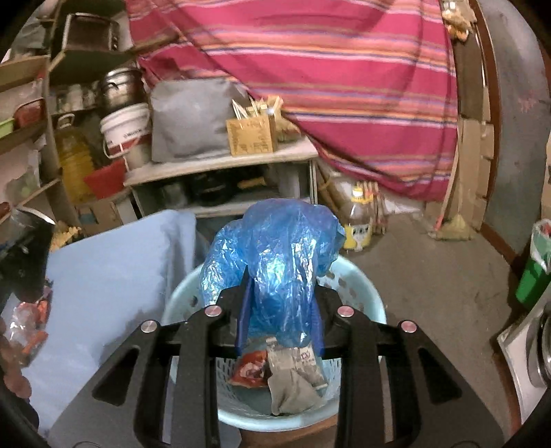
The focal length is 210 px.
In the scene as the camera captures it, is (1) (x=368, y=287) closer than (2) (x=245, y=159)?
Yes

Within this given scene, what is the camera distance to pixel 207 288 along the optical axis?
0.117 metres

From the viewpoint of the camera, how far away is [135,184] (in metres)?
0.737

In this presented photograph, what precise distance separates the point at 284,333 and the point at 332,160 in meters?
1.044

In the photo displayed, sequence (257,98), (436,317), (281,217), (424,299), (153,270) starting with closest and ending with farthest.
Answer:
(281,217)
(153,270)
(436,317)
(424,299)
(257,98)

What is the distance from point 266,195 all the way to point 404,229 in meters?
0.891

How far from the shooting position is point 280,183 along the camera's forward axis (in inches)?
32.41

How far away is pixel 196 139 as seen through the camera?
0.734 m

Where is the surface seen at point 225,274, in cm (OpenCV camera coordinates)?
(-2.9, 3.1, 11.8)

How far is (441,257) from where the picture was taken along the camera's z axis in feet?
2.825

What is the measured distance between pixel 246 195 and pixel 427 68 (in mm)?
1197

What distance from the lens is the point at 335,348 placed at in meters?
0.062

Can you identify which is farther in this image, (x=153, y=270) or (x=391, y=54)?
(x=391, y=54)

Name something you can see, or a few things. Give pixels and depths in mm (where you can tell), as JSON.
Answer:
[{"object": "grey pouch", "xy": [293, 379], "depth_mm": 273}, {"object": "green bin", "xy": [536, 276]}, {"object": "oil bottle", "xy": [360, 221], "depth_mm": 939}, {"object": "crumpled blue plastic bag", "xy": [276, 262], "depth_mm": 112}, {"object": "light blue basket", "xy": [362, 293], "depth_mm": 229}, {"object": "red wrapper", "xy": [250, 370], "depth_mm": 302}]

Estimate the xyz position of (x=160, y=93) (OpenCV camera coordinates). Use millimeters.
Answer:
(-486, -536, 695)

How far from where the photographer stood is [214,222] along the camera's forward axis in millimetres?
1020

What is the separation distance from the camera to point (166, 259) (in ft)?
1.133

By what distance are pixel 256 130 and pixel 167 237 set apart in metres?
0.440
